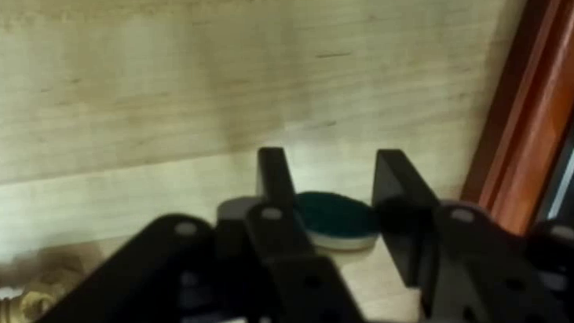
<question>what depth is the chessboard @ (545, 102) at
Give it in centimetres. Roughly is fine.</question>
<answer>21</answer>
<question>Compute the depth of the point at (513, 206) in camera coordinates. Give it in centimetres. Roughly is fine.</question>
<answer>22</answer>
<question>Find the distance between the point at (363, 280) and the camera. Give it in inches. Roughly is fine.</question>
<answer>9</answer>
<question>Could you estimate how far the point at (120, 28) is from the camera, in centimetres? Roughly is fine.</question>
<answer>19</answer>
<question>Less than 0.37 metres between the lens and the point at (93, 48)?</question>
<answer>Yes</answer>
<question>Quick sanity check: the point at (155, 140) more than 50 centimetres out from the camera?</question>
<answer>No</answer>
